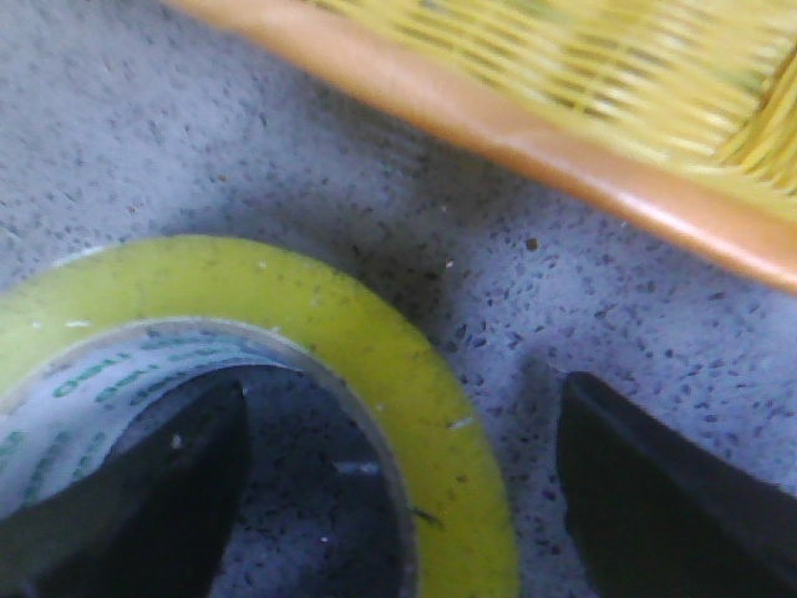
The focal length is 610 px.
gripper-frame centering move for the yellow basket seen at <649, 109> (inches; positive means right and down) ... 2.0, -2.3
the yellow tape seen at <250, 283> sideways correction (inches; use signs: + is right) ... -0.9
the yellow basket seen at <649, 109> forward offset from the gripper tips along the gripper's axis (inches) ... 1.1
